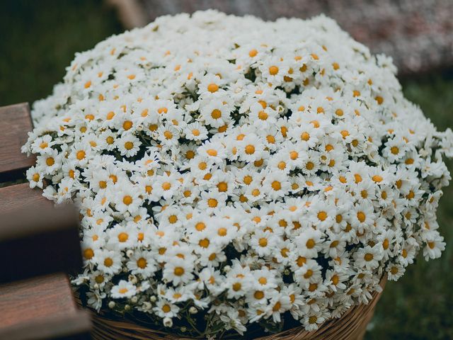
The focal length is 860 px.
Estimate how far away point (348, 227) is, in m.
0.942
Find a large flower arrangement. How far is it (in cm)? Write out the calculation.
Pixel: (240, 171)
Endpoints: (24, 149), (445, 185)
Size in the image = √((445 − 24)² + (185 − 149)²) = 423 px
Actual size ≈ 48.0 cm
Distance = focal length × actual size / size in the image = 860 × 48.0 / 423 = 97.6 cm
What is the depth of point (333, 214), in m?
0.930
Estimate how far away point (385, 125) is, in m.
1.050
